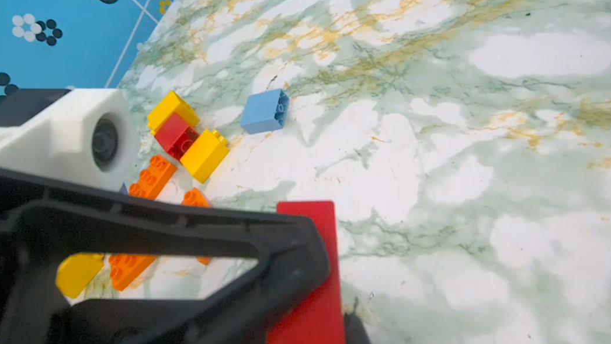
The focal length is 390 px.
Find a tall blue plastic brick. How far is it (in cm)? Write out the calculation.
Location: (266, 106)
Endpoints: (242, 115), (287, 107)
Span in pixels = sqrt((287 - 242)^2 + (115 - 107)^2) = 46 px
True span ≈ 4.1 cm
Depth = focal length * true span / span in pixels = 390 * 4.1 / 46 = 34.8 cm
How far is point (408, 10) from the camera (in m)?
0.35
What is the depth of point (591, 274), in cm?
18.5
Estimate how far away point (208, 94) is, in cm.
44.4
